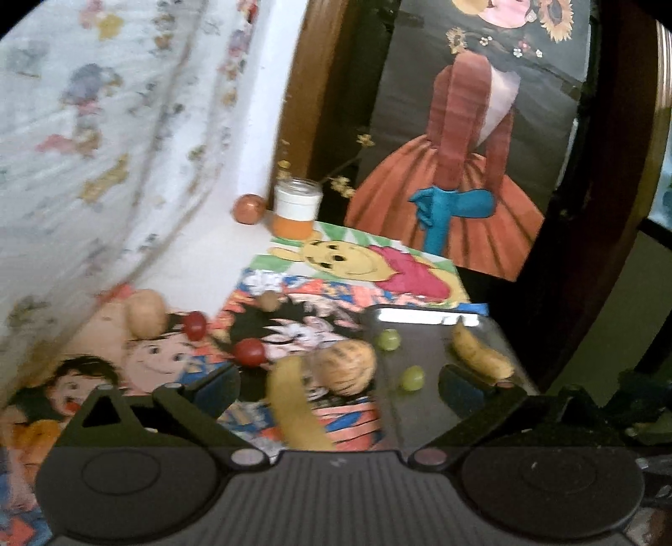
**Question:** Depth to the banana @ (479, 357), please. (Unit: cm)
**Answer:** around 34.8 cm

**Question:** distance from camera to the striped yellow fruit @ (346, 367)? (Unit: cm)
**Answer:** around 27.3 cm

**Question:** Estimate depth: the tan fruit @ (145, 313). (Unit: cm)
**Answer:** around 27.4 cm

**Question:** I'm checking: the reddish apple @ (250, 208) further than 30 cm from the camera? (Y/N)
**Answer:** Y

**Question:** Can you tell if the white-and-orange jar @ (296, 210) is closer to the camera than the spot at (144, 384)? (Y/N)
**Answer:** N

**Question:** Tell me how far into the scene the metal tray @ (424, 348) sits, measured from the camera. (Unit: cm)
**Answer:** around 38.3 cm

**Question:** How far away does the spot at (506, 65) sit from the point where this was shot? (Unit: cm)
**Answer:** around 61.0 cm

